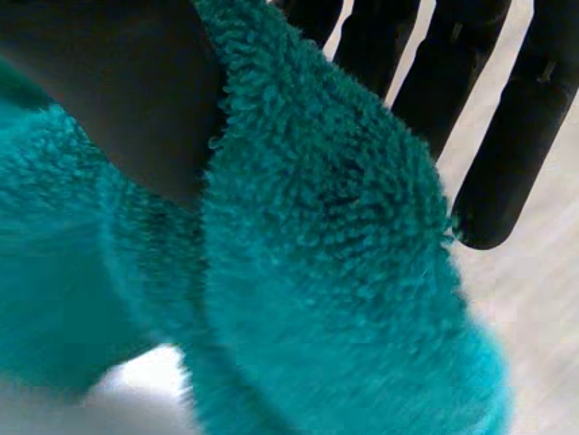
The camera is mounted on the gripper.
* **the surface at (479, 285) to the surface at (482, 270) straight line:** 17 mm
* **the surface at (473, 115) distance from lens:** 593 mm
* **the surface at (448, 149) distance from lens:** 602 mm
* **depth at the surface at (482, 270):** 578 mm
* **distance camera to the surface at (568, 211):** 544 mm
